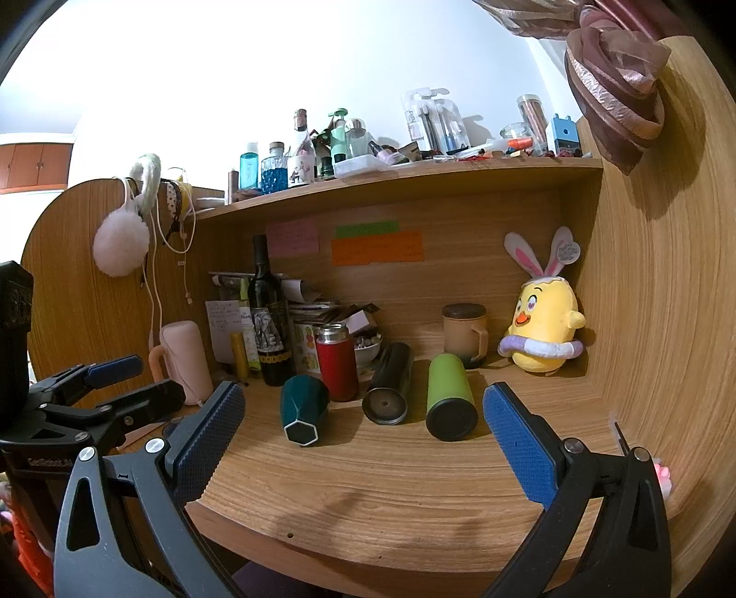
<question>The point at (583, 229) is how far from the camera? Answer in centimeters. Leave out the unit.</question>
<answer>38.1</answer>
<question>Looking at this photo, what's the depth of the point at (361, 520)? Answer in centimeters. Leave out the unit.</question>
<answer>21.4</answer>
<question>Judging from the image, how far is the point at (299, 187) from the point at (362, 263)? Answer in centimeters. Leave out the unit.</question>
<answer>26.4</answer>
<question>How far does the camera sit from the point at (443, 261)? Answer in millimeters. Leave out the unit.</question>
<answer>586</answer>
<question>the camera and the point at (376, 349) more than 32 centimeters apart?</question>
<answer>Yes</answer>
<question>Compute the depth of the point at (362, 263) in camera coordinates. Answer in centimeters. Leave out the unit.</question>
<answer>63.8</answer>
